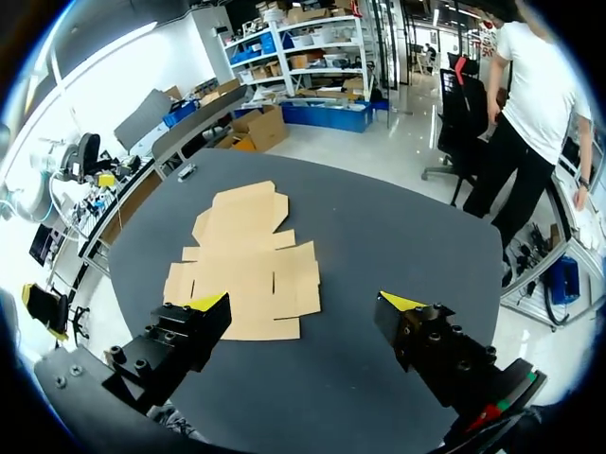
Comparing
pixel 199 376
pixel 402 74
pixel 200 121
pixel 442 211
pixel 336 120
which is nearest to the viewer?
pixel 199 376

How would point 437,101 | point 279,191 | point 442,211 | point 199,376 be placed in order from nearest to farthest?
point 199,376, point 442,211, point 279,191, point 437,101

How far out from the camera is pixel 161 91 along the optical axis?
1.937 metres

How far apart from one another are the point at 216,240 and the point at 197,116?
183.6cm

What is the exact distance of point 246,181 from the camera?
22.27 inches

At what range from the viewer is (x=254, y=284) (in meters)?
0.360

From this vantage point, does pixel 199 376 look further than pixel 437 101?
No

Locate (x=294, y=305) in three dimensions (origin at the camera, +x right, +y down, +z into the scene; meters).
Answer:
(-0.019, 0.134, 0.321)

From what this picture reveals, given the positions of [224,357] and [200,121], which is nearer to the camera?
[224,357]

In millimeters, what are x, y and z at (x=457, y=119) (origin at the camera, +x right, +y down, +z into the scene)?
(1064, -750, 928)

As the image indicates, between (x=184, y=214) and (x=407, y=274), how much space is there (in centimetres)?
61.4

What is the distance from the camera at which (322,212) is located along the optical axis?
435 millimetres

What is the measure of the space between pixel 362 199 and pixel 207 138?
8.920 ft

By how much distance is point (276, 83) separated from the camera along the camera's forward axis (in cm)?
283.5

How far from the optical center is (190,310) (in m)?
0.075

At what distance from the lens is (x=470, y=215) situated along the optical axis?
34.8cm

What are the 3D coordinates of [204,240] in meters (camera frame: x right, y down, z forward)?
(-0.251, 0.033, 0.453)

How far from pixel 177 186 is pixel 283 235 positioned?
546mm

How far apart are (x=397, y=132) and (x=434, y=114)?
1048 millimetres

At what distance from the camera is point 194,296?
363 millimetres

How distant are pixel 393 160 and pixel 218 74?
320.1 cm

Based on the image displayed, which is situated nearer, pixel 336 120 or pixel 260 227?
pixel 260 227

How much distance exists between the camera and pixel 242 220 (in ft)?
1.527
